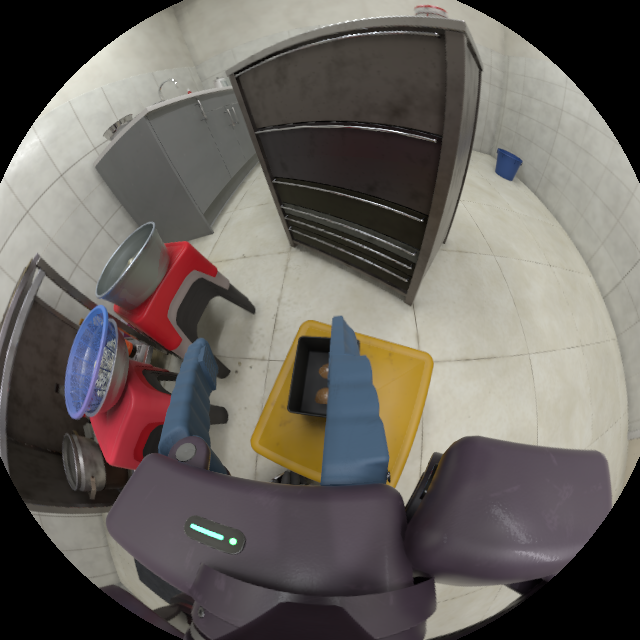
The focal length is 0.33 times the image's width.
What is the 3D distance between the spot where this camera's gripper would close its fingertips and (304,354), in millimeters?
188

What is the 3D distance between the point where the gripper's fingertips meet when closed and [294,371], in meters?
0.15

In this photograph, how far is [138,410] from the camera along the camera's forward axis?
31.1 centimetres

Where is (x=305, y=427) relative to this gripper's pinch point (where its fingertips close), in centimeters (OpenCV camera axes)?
(-3.8, 17.6, 14.2)

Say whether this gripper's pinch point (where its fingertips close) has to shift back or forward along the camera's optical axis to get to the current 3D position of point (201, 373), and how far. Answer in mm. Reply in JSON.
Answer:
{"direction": "back", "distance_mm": 48}

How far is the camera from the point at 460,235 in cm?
82.1

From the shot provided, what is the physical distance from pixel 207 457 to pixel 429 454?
2.102 feet

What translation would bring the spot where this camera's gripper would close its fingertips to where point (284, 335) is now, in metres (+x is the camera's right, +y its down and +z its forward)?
(-0.137, 0.041, 0.532)

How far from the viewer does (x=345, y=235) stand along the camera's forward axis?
2.134ft

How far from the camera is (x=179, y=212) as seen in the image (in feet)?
3.13

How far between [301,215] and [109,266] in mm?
675

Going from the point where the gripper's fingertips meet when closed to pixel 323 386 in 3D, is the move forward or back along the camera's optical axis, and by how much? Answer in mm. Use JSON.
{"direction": "forward", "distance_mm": 169}

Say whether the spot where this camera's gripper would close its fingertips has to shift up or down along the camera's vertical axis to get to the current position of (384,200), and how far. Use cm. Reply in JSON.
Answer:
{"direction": "up", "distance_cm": 30.7}

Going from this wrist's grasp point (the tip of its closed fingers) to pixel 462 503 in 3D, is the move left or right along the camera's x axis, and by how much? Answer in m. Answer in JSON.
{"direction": "right", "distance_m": 0.017}

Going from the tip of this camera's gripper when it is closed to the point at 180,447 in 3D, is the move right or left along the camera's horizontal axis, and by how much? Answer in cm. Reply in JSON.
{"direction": "left", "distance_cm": 7.6}

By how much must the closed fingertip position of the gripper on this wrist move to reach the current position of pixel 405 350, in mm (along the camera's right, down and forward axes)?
(148, 44, 177)

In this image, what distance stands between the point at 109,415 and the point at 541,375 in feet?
4.58

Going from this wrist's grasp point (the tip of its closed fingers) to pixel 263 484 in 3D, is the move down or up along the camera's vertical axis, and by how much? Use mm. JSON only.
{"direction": "down", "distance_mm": 34}

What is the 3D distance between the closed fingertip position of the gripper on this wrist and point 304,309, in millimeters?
574

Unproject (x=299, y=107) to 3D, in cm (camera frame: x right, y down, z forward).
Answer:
(-4.9, -51.3, 31.7)
